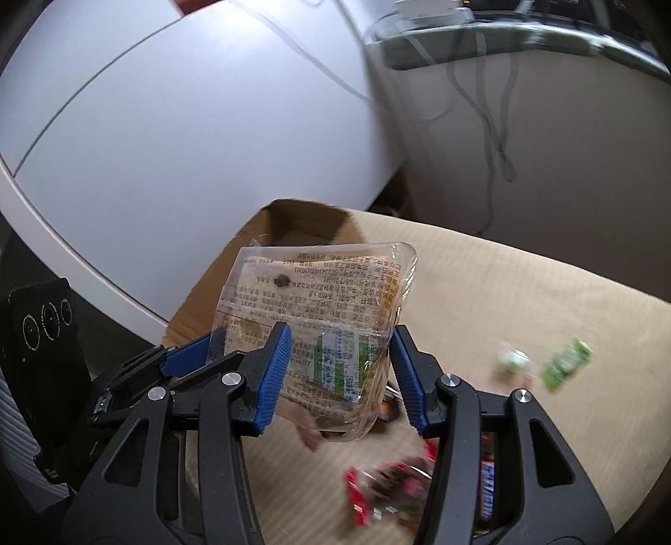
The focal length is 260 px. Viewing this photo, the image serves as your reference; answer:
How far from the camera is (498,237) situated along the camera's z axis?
1.942 feet

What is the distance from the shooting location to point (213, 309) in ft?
1.126

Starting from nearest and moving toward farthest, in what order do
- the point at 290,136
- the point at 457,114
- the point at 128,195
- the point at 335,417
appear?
the point at 335,417
the point at 128,195
the point at 290,136
the point at 457,114

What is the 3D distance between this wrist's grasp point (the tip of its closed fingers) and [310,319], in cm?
1.7

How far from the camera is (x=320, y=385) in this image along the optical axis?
0.110m

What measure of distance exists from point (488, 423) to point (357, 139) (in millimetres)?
528

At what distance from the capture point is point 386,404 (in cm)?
18.0

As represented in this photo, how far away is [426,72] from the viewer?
37.9 cm

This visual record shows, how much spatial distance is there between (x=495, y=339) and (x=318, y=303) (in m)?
0.160

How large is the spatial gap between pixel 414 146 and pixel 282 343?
60.3cm

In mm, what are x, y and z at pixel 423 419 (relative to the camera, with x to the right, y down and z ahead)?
(26, 47, 65)

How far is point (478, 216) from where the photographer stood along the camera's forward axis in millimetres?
592

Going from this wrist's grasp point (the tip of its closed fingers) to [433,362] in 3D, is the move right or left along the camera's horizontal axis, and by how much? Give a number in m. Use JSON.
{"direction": "right", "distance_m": 0.035}

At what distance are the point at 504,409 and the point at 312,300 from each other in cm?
10.0

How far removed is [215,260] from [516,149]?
57.0 cm

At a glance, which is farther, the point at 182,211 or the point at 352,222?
the point at 182,211

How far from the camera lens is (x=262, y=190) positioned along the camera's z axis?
15.16 inches

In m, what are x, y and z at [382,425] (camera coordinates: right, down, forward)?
(0.038, 0.133, 0.183)

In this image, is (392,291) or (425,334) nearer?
(392,291)

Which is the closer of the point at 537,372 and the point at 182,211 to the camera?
the point at 537,372

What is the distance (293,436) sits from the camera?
0.204 meters

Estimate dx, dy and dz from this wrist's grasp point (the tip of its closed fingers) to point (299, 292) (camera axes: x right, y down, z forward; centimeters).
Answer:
(-2.1, -2.2, 0.8)

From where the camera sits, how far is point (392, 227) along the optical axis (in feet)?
1.028

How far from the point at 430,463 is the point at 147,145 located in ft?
1.467

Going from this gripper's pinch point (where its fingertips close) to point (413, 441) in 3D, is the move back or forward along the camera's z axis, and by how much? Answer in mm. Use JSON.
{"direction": "forward", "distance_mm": 35}

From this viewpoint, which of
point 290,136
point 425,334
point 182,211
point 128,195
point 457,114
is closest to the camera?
point 425,334

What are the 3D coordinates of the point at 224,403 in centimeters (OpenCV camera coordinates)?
(-3.3, 4.1, 6.4)
